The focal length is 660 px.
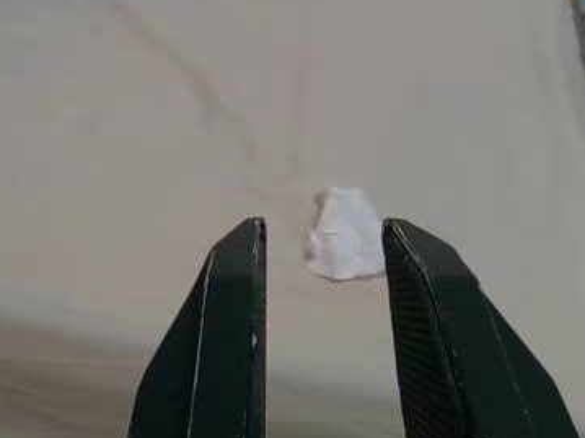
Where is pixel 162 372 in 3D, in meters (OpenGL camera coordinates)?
(-0.015, -0.017, -0.077)

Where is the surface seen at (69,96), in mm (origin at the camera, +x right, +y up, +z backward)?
(-189, 103, -548)

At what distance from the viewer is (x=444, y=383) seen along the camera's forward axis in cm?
7.7

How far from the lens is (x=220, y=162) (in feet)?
1.76

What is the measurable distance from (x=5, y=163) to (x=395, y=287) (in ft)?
1.52

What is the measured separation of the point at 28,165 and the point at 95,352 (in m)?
0.15

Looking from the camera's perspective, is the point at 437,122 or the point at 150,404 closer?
the point at 150,404

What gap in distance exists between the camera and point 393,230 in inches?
4.20

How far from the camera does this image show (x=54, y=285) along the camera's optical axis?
1.490 feet

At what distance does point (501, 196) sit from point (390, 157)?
0.324 feet

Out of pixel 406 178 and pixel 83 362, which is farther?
pixel 406 178

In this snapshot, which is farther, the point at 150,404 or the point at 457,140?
the point at 457,140

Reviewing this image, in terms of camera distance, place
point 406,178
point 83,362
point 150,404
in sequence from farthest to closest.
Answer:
point 406,178
point 83,362
point 150,404

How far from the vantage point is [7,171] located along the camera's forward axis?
1.627ft

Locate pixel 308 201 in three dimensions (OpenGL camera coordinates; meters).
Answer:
(0.013, 0.015, -0.528)

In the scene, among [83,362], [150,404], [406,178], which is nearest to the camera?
[150,404]

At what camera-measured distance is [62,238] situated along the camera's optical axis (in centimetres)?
47.3

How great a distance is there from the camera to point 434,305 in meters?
0.08

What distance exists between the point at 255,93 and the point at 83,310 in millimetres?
246

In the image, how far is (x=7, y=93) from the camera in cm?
53.8

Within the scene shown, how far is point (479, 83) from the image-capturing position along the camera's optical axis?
25.75 inches

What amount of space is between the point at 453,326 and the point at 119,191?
449mm

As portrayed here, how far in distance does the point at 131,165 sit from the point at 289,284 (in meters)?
0.16
